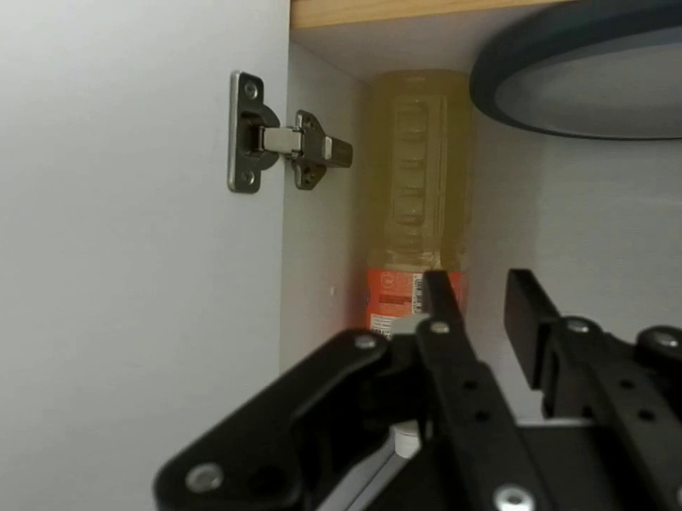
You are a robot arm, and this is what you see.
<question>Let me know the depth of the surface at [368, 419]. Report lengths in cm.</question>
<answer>about 12.0 cm</answer>
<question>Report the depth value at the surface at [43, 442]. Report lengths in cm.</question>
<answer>about 20.1 cm</answer>
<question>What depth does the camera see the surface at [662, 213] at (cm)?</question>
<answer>about 46.5 cm</answer>
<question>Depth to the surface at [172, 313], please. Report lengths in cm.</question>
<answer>about 24.7 cm</answer>
